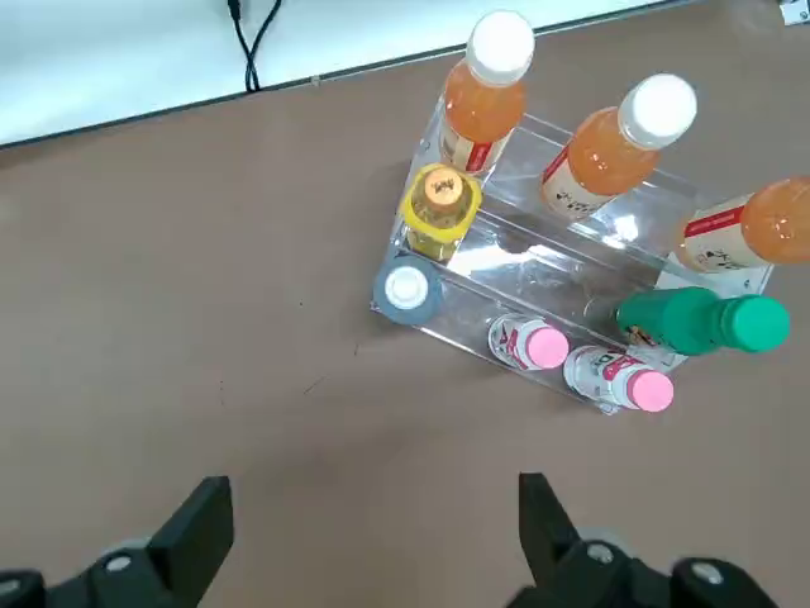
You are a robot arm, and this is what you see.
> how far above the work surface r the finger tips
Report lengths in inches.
20.4
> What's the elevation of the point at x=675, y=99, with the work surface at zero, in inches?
15.2
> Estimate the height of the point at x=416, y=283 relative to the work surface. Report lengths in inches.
8.6
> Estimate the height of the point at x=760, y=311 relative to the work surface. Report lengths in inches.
11.7
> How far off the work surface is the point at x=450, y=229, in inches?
10.3
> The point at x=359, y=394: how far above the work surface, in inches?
0.0
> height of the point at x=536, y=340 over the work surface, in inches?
7.8
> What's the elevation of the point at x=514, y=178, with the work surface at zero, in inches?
7.6
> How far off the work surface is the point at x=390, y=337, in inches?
0.0
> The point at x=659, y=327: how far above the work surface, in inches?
7.8
